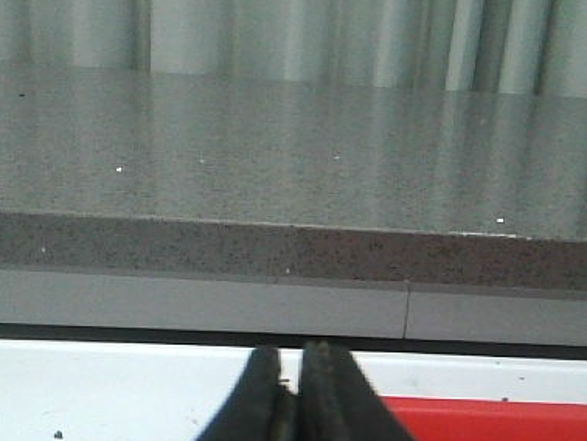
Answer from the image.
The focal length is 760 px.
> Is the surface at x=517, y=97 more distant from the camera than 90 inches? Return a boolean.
false
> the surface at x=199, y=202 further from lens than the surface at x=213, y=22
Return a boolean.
false
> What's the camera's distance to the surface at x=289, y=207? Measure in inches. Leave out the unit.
21.8
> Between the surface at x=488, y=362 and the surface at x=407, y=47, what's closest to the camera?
surface at x=488, y=362
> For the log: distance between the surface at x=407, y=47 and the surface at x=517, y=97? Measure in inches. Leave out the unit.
6.6
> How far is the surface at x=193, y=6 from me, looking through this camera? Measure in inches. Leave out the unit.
39.9
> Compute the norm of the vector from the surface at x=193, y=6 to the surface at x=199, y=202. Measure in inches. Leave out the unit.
21.1
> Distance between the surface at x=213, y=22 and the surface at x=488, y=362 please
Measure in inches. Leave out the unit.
25.8
